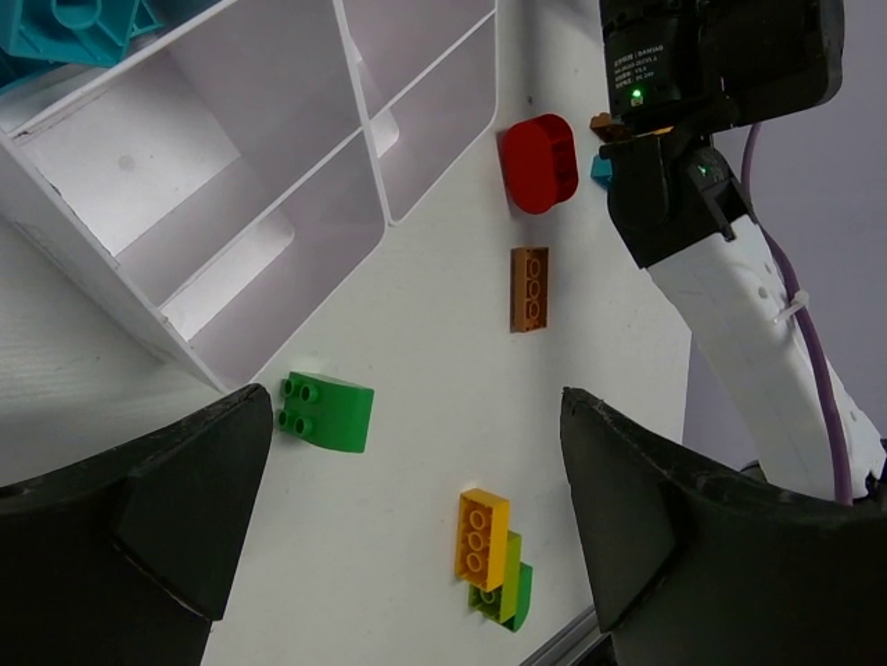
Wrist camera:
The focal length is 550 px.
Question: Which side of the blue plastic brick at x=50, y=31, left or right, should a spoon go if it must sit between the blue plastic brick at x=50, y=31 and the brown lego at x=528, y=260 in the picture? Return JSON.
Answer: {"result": "right"}

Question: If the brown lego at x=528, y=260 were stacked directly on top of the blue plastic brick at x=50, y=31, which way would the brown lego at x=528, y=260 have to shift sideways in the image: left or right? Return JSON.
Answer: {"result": "left"}

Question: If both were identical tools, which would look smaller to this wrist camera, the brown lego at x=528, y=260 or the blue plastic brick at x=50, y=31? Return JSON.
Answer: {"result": "the brown lego"}

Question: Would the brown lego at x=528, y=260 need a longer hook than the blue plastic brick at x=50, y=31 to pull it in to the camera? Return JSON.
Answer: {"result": "yes"}

